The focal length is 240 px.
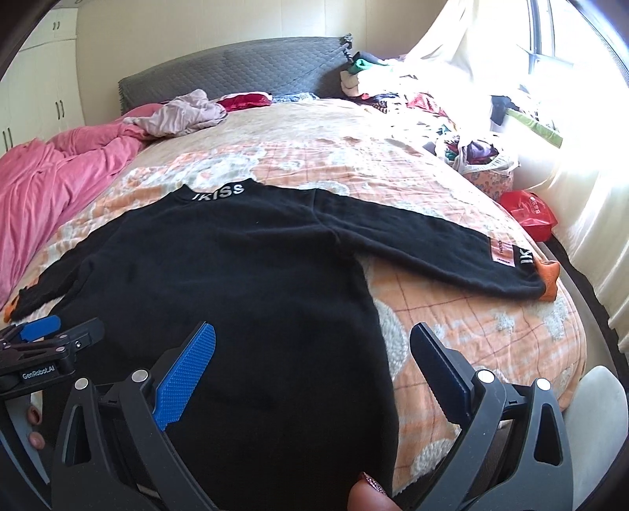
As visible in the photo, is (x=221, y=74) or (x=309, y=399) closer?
(x=309, y=399)

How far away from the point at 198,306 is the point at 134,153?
1066mm

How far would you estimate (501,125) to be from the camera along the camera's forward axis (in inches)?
45.86

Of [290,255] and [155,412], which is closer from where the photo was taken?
[155,412]

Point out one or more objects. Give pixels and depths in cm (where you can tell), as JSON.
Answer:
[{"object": "orange cuff", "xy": [548, 277]}, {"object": "quilted bedspread", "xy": [451, 314], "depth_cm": 21.4}]

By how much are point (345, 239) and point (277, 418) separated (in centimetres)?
19.2

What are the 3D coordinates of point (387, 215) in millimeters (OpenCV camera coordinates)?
(105, -60, 328)

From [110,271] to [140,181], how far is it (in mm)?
383

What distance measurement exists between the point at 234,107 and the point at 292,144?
115.6 centimetres

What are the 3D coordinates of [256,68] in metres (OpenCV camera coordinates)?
(-0.469, -1.579, 1.514)

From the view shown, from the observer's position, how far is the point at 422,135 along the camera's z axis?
143.4 cm

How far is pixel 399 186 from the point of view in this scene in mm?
420

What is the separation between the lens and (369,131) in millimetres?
763

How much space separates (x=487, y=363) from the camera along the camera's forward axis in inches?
6.62

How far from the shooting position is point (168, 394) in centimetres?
6.1

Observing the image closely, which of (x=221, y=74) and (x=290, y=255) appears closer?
(x=290, y=255)

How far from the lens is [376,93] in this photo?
1337 mm

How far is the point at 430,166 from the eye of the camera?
506 mm
